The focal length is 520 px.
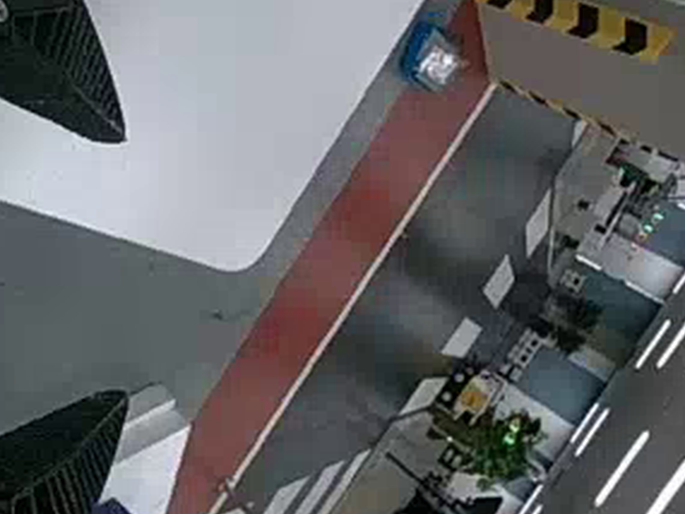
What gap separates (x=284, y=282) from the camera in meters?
2.316

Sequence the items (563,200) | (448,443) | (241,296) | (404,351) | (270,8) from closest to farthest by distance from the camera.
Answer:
1. (270,8)
2. (241,296)
3. (404,351)
4. (563,200)
5. (448,443)

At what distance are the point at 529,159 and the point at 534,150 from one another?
0.347 ft

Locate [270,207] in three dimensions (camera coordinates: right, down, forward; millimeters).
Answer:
(-65, -44, 469)

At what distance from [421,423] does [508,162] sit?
15.419ft

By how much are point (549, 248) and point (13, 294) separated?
898.2 centimetres

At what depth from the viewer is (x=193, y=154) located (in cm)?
36.4

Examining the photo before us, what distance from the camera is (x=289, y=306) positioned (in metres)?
2.486

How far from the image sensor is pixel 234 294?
6.715 ft

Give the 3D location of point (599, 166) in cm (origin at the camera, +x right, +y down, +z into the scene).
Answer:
(317.2, -111.3, 651.3)

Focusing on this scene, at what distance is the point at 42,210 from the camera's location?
0.294 metres

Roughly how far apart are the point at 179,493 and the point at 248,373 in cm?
75.1

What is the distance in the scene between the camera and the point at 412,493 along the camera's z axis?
1028.9 centimetres

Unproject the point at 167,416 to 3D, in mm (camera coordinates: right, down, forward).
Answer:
(-613, 558, 1792)

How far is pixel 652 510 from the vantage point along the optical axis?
5.144 m

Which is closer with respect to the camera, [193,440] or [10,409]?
[10,409]

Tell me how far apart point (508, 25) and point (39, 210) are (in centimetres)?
249.1

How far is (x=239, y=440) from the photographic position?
9.363 ft

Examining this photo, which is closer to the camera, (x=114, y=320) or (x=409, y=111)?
(x=114, y=320)

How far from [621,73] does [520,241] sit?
15.063 feet

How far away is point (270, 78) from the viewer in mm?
384

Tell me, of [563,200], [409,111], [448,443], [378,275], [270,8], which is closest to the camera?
[270,8]

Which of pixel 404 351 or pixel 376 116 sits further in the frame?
pixel 404 351
